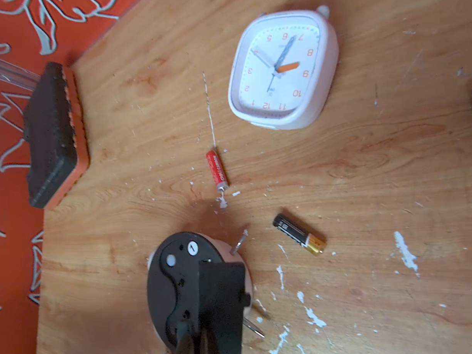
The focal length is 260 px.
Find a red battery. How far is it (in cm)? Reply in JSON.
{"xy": [215, 164], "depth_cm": 31.1}
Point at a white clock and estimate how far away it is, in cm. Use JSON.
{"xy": [284, 65], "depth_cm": 23.8}
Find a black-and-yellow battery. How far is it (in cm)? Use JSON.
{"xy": [305, 238], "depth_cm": 23.5}
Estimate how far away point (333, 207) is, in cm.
23.4
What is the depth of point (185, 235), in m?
0.28
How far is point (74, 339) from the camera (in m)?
0.52
